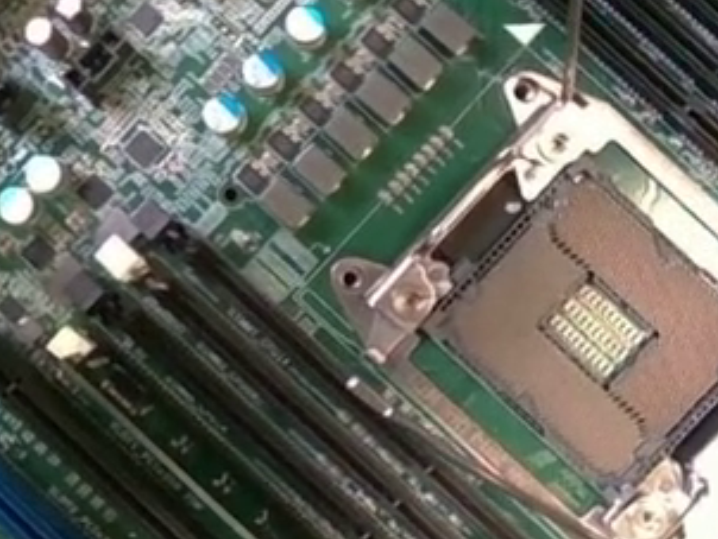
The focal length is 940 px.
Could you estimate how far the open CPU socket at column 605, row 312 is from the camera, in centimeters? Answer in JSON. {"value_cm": 21.3}
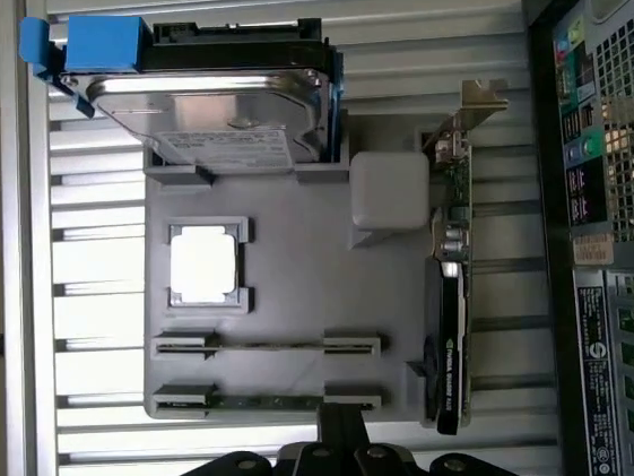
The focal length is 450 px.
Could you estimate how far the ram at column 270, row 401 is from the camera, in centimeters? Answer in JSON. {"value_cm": 28.7}
